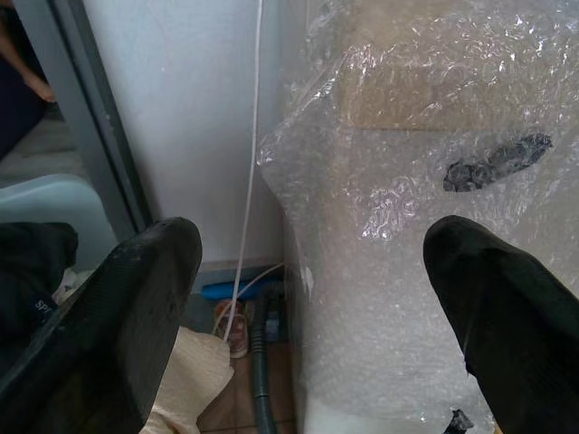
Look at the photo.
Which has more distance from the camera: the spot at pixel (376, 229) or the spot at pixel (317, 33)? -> The spot at pixel (376, 229).
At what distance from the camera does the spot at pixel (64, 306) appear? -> Roughly 6.1 cm.
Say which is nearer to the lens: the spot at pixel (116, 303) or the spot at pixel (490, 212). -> The spot at pixel (116, 303).
